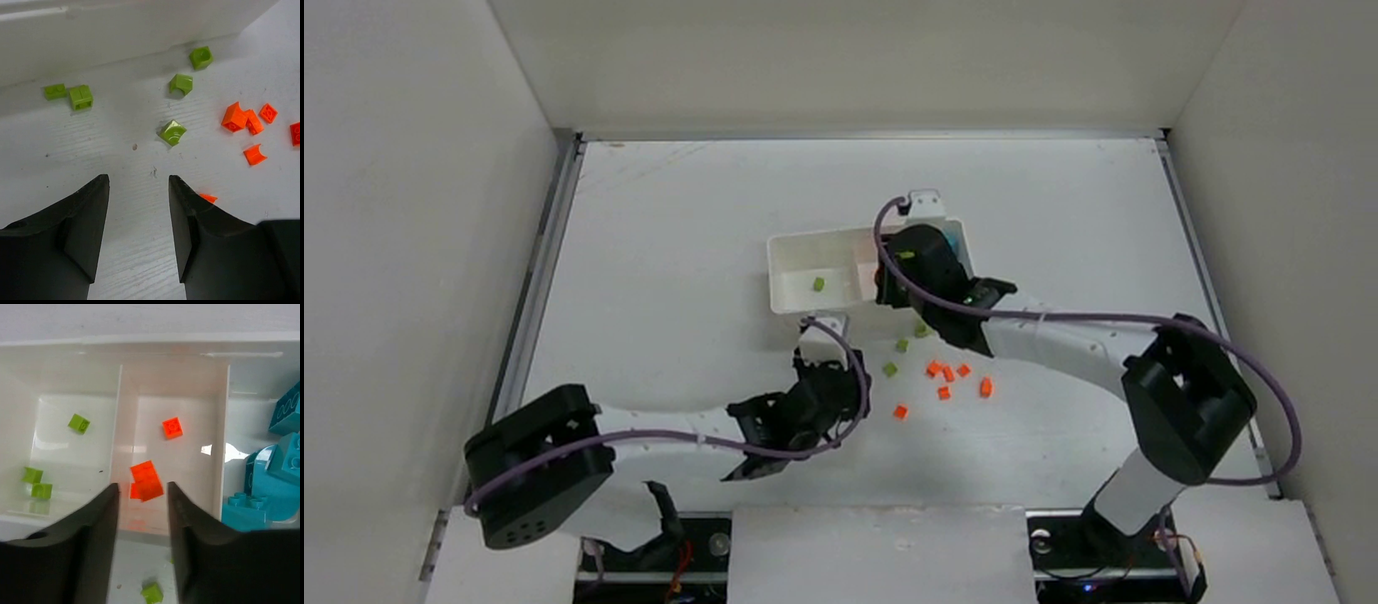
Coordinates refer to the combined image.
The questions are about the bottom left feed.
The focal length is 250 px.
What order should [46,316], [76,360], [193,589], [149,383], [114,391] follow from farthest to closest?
[46,316] > [114,391] > [149,383] > [76,360] > [193,589]

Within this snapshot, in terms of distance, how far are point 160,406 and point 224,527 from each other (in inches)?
7.74

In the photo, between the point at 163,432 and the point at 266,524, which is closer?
the point at 266,524

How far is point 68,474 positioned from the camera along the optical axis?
10.76 inches

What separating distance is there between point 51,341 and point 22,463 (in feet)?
0.474

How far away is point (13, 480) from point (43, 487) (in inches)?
1.24

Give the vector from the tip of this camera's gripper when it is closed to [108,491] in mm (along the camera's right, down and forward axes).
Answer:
(-17, -1, -23)

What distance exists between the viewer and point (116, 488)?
137mm

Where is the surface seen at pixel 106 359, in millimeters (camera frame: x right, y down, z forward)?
(-36, -78, 203)

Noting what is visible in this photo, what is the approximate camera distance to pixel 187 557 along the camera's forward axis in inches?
2.85

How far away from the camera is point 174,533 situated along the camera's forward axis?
108 millimetres

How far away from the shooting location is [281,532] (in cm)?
3.3

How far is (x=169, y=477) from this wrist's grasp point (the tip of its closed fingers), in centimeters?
10.4

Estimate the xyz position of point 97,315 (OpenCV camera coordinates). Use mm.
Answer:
(-63, -166, 294)

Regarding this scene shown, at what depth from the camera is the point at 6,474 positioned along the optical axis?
0.256 m

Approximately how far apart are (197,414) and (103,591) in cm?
19.1

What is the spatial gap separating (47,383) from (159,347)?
14.3 centimetres

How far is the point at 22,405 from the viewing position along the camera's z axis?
27.2 centimetres

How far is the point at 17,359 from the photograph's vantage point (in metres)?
0.218

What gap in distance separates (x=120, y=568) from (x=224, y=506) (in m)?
0.135

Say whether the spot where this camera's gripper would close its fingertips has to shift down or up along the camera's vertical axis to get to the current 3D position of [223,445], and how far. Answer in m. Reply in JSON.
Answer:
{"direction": "up", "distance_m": 0.026}

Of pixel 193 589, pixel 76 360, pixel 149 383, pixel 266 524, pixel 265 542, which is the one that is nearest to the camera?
pixel 265 542

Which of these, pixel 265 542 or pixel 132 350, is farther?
pixel 132 350

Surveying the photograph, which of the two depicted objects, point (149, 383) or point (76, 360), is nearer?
point (76, 360)

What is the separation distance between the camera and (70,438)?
0.278 meters

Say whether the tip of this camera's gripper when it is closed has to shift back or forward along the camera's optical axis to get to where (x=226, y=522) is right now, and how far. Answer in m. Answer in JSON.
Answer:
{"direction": "forward", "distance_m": 0.028}

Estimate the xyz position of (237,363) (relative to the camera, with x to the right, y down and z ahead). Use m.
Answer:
(0.066, -0.069, 0.187)
